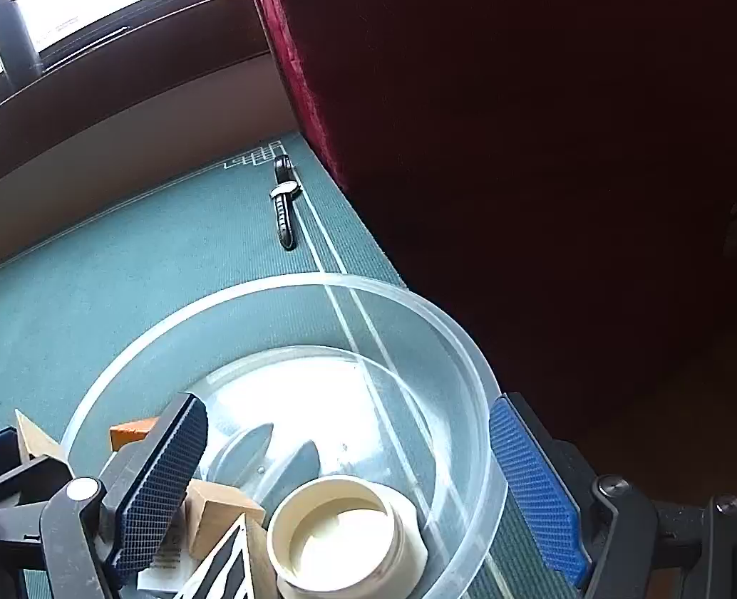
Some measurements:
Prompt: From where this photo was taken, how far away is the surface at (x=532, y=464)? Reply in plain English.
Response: In this image, the depth of the surface at (x=532, y=464) is roughly 8.9 centimeters.

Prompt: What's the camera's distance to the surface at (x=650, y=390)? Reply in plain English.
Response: The surface at (x=650, y=390) is at a depth of 82.7 centimeters.

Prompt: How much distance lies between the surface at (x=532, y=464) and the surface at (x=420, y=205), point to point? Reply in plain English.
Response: The surface at (x=532, y=464) and the surface at (x=420, y=205) are 40.8 centimeters apart.

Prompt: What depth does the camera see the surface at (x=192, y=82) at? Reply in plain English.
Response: The z-distance from the camera to the surface at (x=192, y=82) is 56.0 centimeters.

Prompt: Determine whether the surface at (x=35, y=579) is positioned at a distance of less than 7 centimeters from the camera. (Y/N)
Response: N

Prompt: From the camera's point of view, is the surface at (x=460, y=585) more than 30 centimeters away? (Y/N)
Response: N

